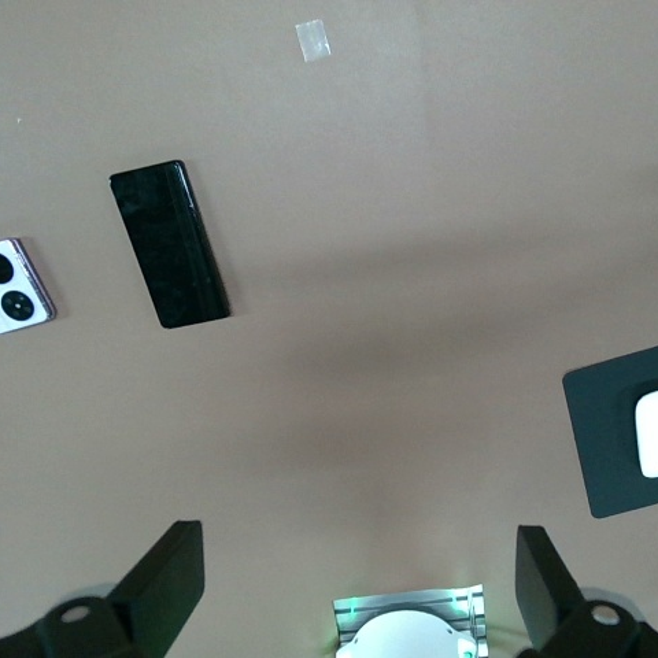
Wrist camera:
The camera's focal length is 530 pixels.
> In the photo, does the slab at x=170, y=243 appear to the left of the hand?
Yes
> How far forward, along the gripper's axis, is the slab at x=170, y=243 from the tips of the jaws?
0.363 m
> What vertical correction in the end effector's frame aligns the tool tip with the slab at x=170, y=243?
Up: 0.121 m
